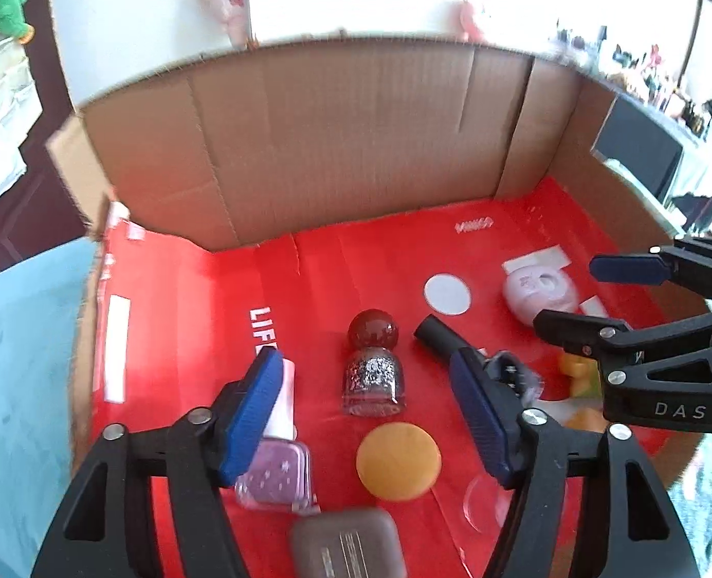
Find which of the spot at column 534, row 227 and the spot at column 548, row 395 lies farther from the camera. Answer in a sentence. I'd go with the spot at column 534, row 227.
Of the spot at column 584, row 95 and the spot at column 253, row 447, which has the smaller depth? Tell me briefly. Closer: the spot at column 253, row 447
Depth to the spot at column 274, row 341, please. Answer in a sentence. The camera is 17.8 cm from the spot at column 274, row 341.
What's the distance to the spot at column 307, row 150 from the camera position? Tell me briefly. About 17.4 cm.
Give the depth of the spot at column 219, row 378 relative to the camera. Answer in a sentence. It's about 16.2 cm away.
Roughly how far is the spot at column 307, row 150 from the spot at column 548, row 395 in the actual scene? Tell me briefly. 20.8 cm
